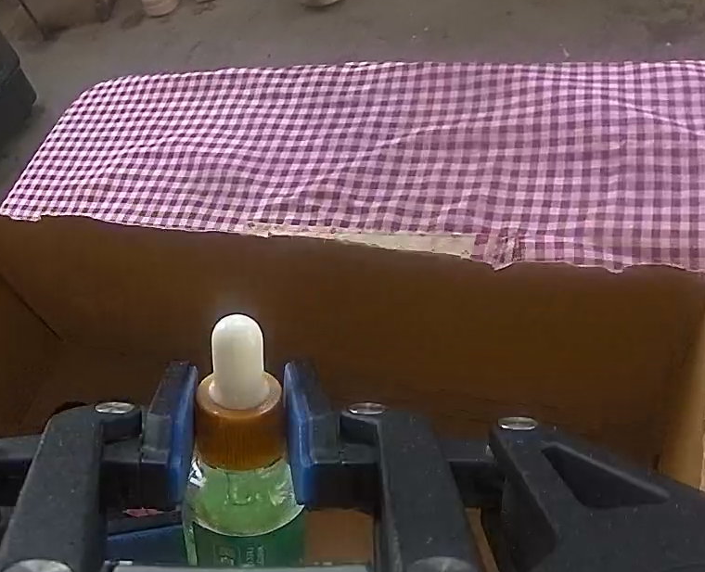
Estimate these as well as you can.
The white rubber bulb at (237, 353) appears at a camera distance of 12.4cm.
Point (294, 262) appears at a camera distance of 20.4cm.
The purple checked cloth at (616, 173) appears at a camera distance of 31.0cm.
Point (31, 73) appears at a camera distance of 136.4cm.
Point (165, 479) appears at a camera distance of 9.4cm.
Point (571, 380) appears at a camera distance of 20.6cm.
